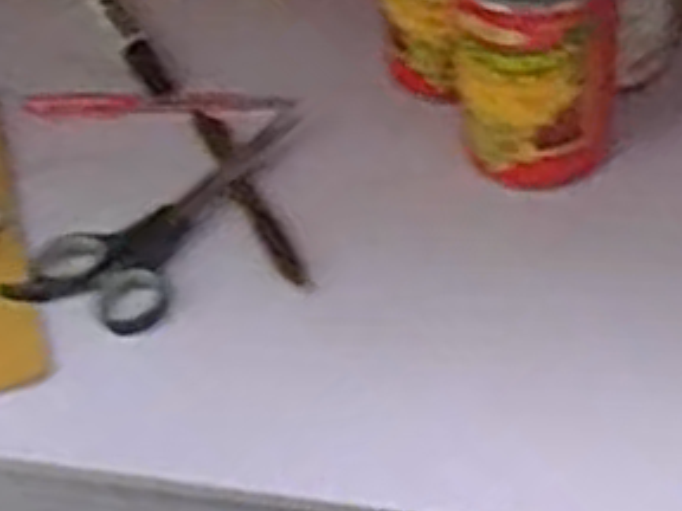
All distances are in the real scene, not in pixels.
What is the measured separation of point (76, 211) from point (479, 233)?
19.7 cm

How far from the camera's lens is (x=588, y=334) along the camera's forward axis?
2.441ft

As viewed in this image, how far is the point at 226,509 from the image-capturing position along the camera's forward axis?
60.2cm

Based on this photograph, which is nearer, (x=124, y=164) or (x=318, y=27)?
(x=124, y=164)

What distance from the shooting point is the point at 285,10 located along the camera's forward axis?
32.89 inches

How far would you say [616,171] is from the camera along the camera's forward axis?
2.368 feet

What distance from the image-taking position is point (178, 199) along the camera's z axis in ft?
2.273

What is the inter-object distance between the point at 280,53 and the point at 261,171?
154 millimetres

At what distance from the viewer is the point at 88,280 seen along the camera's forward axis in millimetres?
670

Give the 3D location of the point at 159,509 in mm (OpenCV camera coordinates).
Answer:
(-74, 106, 611)

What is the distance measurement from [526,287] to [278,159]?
0.469 ft

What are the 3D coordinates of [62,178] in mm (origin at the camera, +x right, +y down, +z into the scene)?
(-133, -37, 710)

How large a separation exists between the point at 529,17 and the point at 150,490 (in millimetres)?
258

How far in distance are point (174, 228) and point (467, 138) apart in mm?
148

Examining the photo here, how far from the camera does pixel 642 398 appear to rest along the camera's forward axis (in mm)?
748

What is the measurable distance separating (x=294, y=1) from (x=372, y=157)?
154mm

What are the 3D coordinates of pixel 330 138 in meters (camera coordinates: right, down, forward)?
(-0.005, -0.059, 0.721)

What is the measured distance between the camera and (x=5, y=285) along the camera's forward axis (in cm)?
66.5

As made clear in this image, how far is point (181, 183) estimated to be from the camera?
0.701 m
